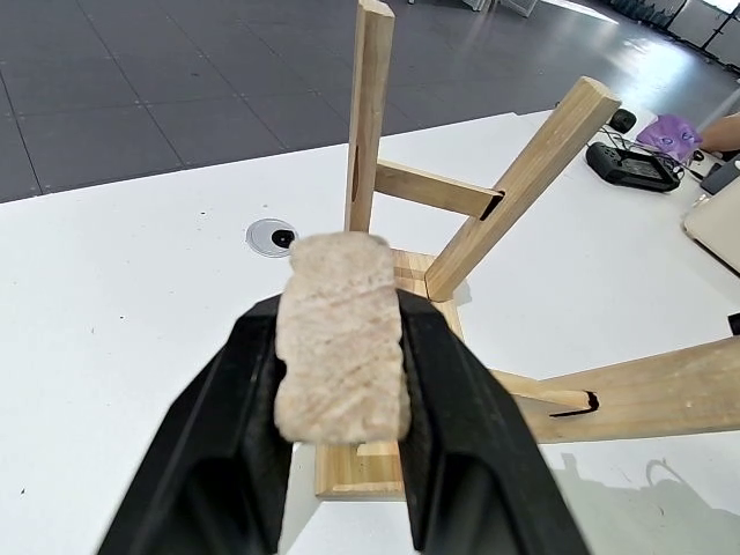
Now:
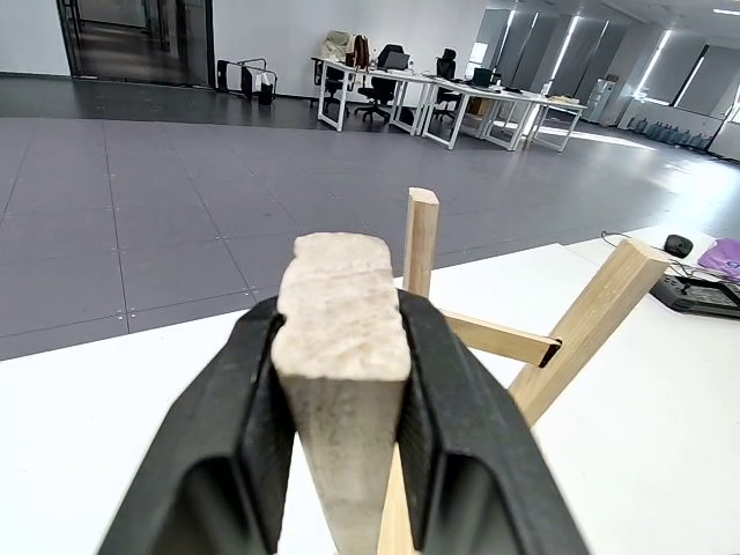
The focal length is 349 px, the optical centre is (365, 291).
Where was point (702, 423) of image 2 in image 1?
[612, 275]
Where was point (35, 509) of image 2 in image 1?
out of view
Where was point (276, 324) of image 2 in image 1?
on the gripper
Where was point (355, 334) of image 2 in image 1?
moved
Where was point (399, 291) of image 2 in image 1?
on the gripper
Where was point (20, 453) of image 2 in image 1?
out of view
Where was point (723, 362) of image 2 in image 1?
[639, 227]
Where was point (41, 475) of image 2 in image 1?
out of view
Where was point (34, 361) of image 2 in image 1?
out of view
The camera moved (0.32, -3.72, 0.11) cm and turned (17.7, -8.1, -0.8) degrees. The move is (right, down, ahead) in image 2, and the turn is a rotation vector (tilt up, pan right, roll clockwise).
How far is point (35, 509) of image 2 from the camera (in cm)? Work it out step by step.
In image 1: out of view, so can't triangulate
Depth by eye ≈ 25.2 cm
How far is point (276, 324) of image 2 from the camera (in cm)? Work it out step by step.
In image 1: it moves with the camera, so can't triangulate
Depth by eye ≈ 7.1 cm
